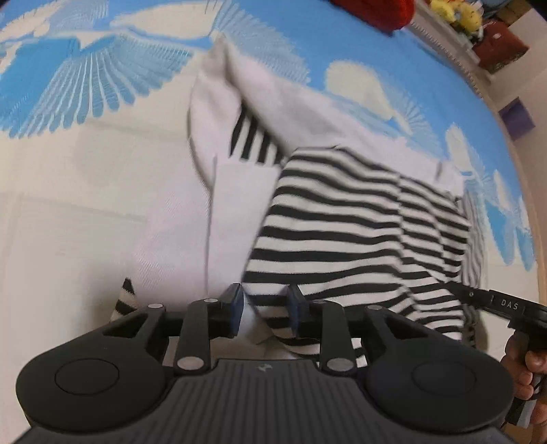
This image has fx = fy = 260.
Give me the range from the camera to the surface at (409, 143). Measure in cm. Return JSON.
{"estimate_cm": 34.4}
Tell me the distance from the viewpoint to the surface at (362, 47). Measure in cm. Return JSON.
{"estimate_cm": 40.8}
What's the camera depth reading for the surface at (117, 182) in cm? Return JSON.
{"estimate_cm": 17.0}
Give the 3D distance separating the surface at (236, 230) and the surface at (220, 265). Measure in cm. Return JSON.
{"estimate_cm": 3.0}
